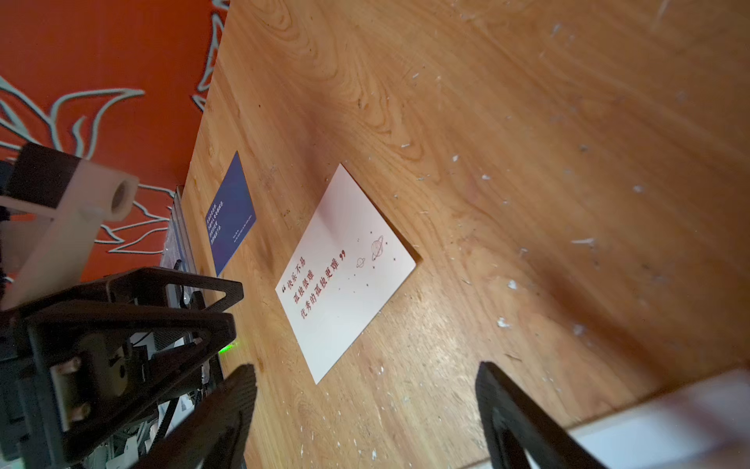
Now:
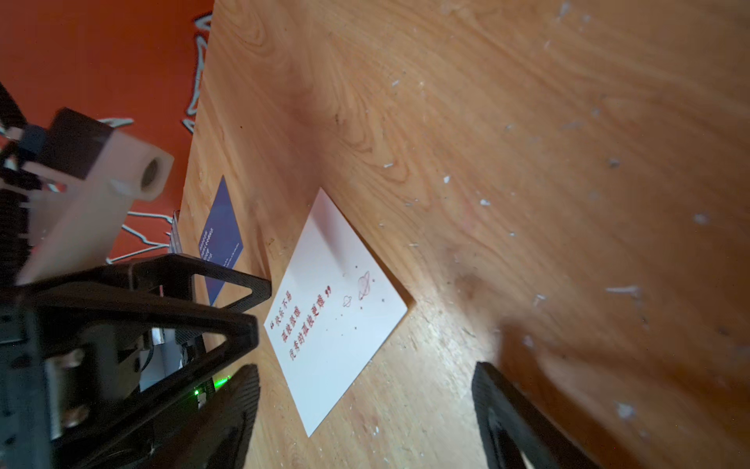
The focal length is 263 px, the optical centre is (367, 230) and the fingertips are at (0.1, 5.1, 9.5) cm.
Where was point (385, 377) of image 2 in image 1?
[391, 325]
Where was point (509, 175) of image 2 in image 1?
[506, 155]
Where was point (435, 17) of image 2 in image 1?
[453, 23]
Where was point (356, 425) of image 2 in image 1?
[362, 368]
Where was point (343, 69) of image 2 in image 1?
[368, 59]
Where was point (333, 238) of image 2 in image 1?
[349, 209]
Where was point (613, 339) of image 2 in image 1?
[573, 277]
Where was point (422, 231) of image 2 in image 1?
[432, 201]
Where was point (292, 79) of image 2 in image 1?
[316, 64]
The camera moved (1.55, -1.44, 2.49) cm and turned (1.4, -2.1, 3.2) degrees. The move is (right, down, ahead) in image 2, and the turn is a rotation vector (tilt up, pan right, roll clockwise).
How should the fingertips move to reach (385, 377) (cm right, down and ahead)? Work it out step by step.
In image 1: (391, 325)
Lens distortion: small
With the camera's turn undone = (391, 325) rotated by (-1.4, 2.1, -3.2) degrees = (407, 331)
Disparity in y = 331 - 377 = -46 px
Pixels from centre = 331 - 230 = 101 px
Depth = (focal length * move down - pixels from centre * move ahead) / disparity = (263 * (-1.44) - 101 * 2.49) / (-46) = (-378.72 - 251.49) / (-46) = -630.21 / (-46) = 13.7 cm
Right of the camera ≈ 0.9 cm
Down from the camera ≈ 7.2 cm
From the fingertips = (right, down, depth) - fingertips = (0.9, 7.2, 13.7) - (0.1, 5.1, 9.5) = (0.8, 2.1, 4.2) cm
Would closing now pinch that exact spot? no
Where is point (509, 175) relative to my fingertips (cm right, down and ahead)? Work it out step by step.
In image 1: (506, 155)
Lens distortion: small, but non-square pixels can throw off triangulation
Estimated depth ≈ 9.7 cm
Right of the camera = (x - centre x) * depth / focal length = (509 - 367) * 9.7 / 263 = 5.2 cm
Down from the camera = (y - centre y) * depth / focal length = (175 - 230) * 9.7 / 263 = -2.0 cm
From the fingertips = (right, down, depth) - fingertips = (5.2, -2.0, 9.7) - (0.1, 5.1, 9.5) = (5.1, -7.1, 0.2) cm
Would closing now pinch that exact spot? no
